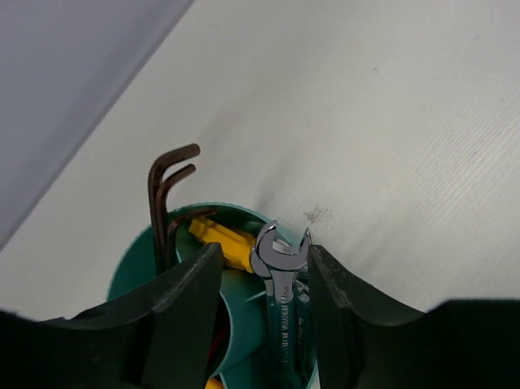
* **fingertips to the round teal plastic organiser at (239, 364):** 0.094 m
